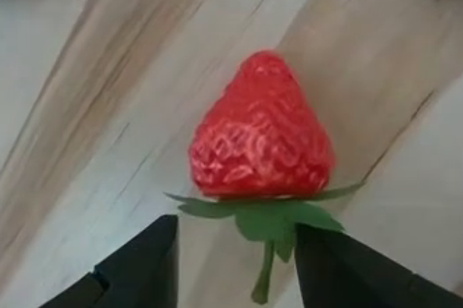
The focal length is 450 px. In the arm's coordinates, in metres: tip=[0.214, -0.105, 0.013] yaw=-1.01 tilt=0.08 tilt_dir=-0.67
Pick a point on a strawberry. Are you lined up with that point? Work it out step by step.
Strawberry: pixel (261, 131)
Going straight down, the gripper lands at: (239, 235)
Offset right in the image ≈ 0.004 m
Offset up in the image ≈ 0.027 m
Image right, in the arm's axes = (cos(yaw), sin(yaw)) = (cos(-1.01), sin(-1.01)) = (0.532, -0.847)
Image up, in the arm's axes = (-sin(yaw), cos(yaw)) = (0.847, 0.532)
Move = offset right × image right + offset up × image up = 0.004 × (0.532, -0.847) + 0.027 × (0.847, 0.532) = (0.025, 0.011) m
Target = tip + move = (0.214, -0.105) + (0.025, 0.011) = (0.239, -0.094) m
Length of the move = √(0.025² + 0.011²) = 0.027 m
Lined up (within 0.02 m)? 0.027 ≥ 0.02, so no
